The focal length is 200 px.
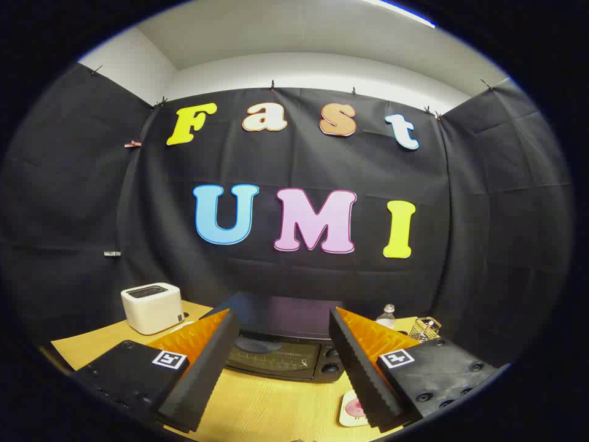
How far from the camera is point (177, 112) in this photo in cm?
97.3

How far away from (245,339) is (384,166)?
3.333 ft

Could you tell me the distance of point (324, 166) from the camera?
3.028 feet

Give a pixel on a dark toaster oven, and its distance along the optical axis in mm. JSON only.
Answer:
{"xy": [282, 344], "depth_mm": 316}

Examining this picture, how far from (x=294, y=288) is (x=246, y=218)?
42.1cm

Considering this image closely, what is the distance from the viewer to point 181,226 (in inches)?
34.74

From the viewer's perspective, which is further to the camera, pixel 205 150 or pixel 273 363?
pixel 205 150

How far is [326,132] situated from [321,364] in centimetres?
108.6

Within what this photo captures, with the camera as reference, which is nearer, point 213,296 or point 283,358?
point 283,358

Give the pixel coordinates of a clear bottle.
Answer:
[386, 317]

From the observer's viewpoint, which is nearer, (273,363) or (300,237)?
(273,363)

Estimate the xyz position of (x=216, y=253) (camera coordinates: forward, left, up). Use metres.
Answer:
(0.865, 0.359, -0.169)

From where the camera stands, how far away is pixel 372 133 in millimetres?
953

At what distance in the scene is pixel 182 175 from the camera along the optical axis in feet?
3.005

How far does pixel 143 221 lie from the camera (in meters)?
0.892

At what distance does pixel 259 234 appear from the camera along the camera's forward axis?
0.877 meters

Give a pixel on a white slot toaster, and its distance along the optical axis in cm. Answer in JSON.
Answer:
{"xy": [153, 307], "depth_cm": 44.9}

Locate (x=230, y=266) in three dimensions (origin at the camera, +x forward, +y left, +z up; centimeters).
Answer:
(85.9, 29.0, -23.4)

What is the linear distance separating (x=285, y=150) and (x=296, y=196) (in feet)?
0.909

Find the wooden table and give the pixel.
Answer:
(253, 405)

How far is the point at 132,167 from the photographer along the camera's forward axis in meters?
0.909

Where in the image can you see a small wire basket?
[424,328]
